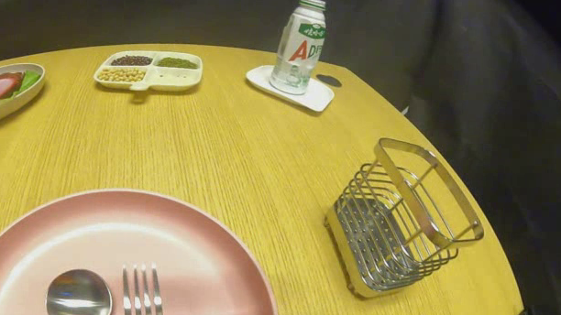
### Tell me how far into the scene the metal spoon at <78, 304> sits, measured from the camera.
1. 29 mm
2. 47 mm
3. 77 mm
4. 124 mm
4

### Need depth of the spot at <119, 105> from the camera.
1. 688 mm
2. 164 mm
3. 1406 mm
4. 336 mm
4

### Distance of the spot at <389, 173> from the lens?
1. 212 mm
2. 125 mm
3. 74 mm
1

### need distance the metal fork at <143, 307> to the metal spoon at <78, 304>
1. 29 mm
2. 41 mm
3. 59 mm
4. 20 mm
2

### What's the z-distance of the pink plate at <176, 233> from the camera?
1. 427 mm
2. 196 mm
2

